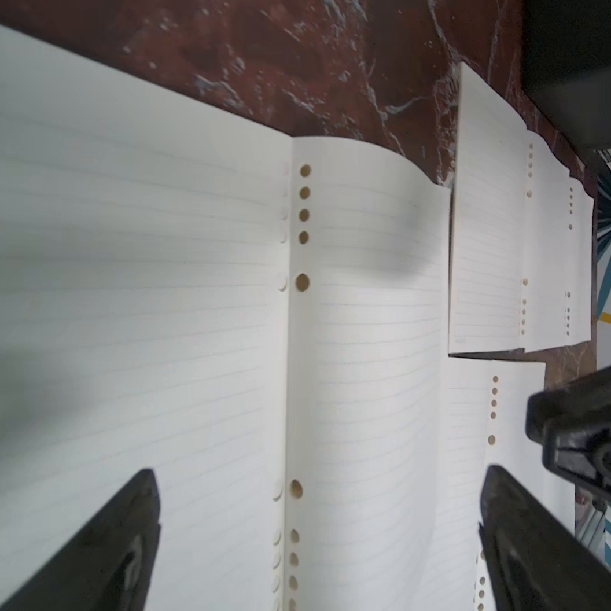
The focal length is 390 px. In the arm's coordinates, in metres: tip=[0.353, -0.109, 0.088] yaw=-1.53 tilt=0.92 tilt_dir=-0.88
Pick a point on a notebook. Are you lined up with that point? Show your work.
Notebook: at (523, 212)
Spot straight below the gripper: (182, 414)
Gap right in the picture ≈ 0.357 m
Gap up in the picture ≈ 0.108 m
Picture right, in the arm's axes = (cos(yaw), sin(yaw)) = (cos(-1.53), sin(-1.53)) = (0.041, -0.999)
Picture up, in the arm's axes = (-sin(yaw), cos(yaw)) = (0.999, 0.041)
Move = gap right * picture right + gap up * picture up = 0.357 * (0.041, -0.999) + 0.108 * (0.999, 0.041) = (0.123, -0.352) m
Target = tip + move = (0.353, -0.109) + (0.123, -0.352) = (0.476, -0.461) m
Distance to move = sqrt(0.123^2 + (-0.352)^2) = 0.373 m
Lined up (within 0.02 m)? 0.373 >= 0.02, so no
